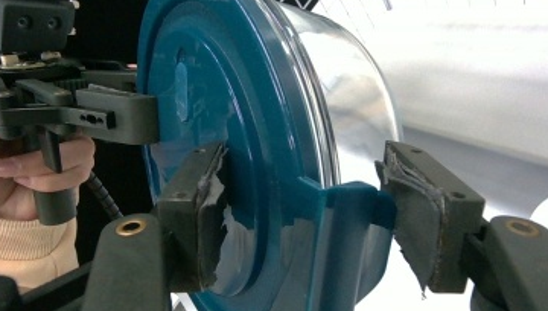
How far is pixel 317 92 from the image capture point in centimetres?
8.2

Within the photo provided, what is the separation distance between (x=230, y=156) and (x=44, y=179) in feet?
0.573

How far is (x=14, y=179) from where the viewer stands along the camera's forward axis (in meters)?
0.211

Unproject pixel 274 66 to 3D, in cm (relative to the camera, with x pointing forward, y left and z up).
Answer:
(8.0, 0.0, 2.2)

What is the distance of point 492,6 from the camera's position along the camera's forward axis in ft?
1.077

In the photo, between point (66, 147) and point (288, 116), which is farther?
point (66, 147)

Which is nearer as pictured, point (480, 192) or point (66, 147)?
point (66, 147)

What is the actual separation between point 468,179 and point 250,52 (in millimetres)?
254

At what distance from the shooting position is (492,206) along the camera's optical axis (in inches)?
9.87

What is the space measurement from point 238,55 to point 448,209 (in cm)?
6.4

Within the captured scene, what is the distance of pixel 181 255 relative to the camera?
0.068 meters

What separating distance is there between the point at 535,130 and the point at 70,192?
0.346 m

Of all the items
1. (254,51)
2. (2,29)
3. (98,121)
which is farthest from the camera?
(2,29)

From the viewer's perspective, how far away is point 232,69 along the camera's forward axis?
94 millimetres

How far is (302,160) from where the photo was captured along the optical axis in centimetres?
7.6

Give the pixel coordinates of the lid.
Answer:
(215, 64)

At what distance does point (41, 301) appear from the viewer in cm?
5.9

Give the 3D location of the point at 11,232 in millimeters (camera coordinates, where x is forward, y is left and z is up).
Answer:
(237, 188, -55)
